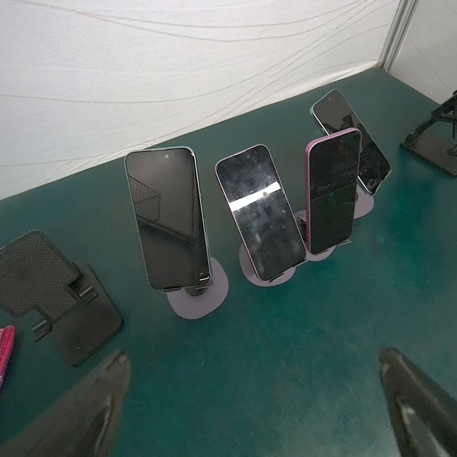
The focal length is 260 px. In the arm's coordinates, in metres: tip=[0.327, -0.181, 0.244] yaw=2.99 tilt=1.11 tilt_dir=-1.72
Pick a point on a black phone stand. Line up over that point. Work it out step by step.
Black phone stand: pixel (28, 278)
Spot straight below the gripper: (250, 406)
Error right in the picture ≈ -0.231 m
Error up in the picture ≈ 0.100 m
Picture right, in the arm's axes = (cos(yaw), sin(yaw)) = (cos(2.99), sin(2.99)) = (-0.989, 0.151)
Picture up, in the arm's axes = (-sin(yaw), cos(yaw)) = (-0.151, -0.989)
Move = error right * picture right + error up * picture up = -0.231 * (-0.989, 0.151) + 0.100 * (-0.151, -0.989) = (0.213, -0.134) m
Target = tip + move = (0.327, -0.181) + (0.213, -0.134) = (0.540, -0.315) m
Distance to move = sqrt(0.213^2 + (-0.134)^2) = 0.252 m
Lined up before the move (within 0.02 m)? 0.252 >= 0.02, so no
